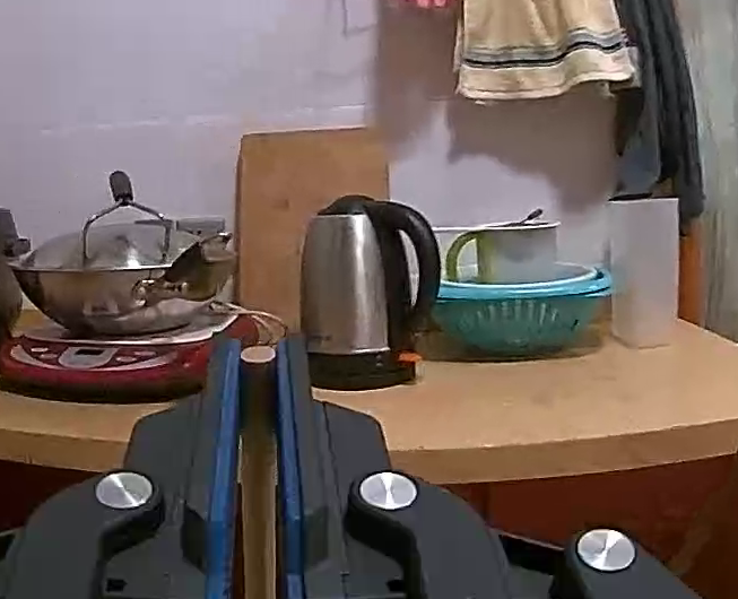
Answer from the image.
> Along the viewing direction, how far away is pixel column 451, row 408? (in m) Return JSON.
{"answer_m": 0.77}
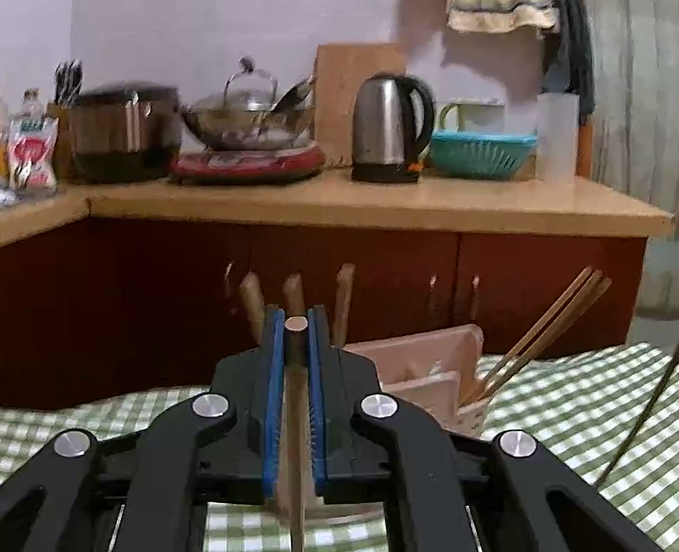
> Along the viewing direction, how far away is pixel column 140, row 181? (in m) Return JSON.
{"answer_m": 0.93}
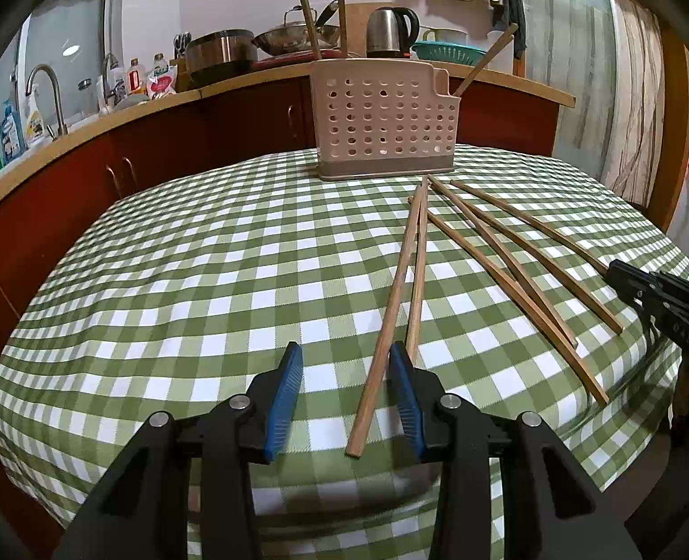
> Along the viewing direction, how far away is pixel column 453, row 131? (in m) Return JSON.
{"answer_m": 0.30}
